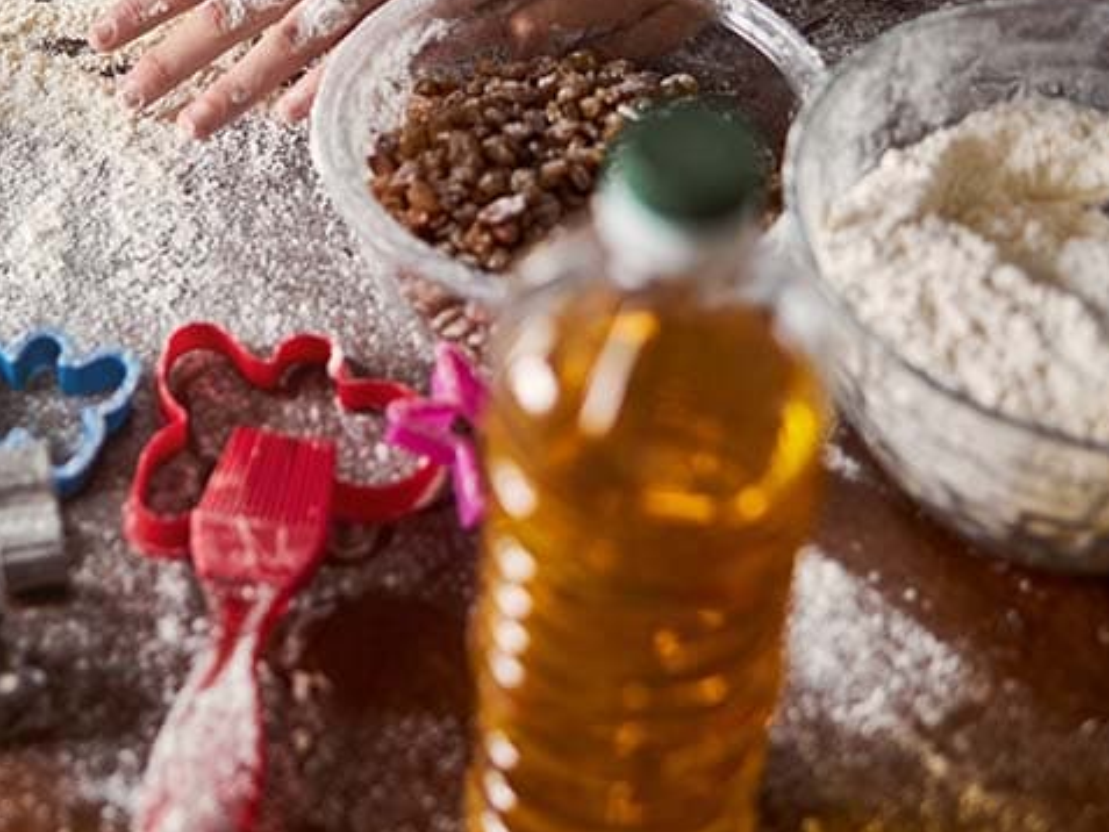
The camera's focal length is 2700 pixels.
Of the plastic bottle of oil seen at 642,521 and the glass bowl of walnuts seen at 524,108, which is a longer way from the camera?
The glass bowl of walnuts

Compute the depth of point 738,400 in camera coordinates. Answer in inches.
28.6 in

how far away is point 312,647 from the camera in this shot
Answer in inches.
33.3 in

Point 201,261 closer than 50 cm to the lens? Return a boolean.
False

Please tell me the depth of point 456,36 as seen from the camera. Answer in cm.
99.2 cm

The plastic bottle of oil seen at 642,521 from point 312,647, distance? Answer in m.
0.166 m

